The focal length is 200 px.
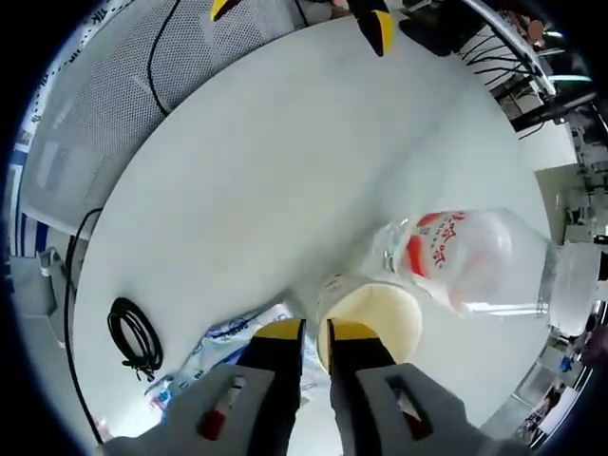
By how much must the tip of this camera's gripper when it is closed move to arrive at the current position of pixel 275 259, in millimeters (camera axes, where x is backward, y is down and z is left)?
(-50, -30, 46)

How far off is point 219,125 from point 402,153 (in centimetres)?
19.3

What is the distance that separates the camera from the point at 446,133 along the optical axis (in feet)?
0.625

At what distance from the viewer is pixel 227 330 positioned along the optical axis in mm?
168

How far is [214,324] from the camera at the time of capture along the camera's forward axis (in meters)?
0.173

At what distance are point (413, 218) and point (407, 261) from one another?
0.040m

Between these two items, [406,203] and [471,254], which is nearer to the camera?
[471,254]

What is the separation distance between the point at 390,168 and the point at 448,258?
0.133 meters

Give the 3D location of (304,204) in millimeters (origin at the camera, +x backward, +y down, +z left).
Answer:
(-179, -24, 8)

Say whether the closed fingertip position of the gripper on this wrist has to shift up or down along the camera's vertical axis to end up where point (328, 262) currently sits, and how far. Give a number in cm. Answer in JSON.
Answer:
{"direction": "up", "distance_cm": 2.7}

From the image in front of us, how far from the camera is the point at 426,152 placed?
0.617 feet

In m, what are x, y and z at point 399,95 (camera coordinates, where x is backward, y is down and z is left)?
(-0.185, -0.164, -0.104)

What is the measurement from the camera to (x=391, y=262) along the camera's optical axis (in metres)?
0.133

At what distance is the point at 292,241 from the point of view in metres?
0.178

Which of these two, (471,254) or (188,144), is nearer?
(471,254)

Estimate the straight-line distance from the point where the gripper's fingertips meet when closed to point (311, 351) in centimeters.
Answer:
6.8

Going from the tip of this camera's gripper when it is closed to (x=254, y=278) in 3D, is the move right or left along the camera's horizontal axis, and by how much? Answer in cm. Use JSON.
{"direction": "left", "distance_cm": 6.6}

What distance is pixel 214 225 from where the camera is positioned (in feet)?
0.566

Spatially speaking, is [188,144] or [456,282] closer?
[456,282]

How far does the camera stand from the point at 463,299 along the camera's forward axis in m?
0.067

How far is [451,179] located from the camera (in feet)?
0.627

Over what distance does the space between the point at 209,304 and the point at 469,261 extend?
211 millimetres

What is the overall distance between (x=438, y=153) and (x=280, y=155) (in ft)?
0.586

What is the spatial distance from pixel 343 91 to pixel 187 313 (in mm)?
295

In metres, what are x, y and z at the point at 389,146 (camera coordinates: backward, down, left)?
(-0.184, -0.088, -0.079)
